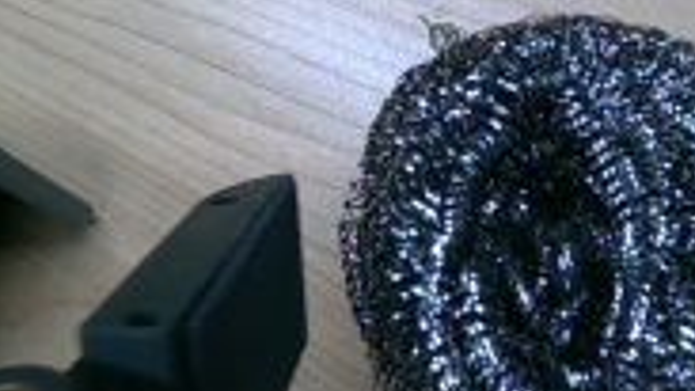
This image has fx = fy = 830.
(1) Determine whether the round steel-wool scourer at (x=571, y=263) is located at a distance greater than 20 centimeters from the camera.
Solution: no
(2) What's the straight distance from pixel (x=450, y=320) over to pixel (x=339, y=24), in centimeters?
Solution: 7.4 centimeters
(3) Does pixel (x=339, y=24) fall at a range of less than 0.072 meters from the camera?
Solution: no
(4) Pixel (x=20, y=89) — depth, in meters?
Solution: 0.163 meters
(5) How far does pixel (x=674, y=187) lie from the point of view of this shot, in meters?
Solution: 0.094 meters
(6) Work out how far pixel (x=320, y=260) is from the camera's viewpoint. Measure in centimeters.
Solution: 14.0 centimeters
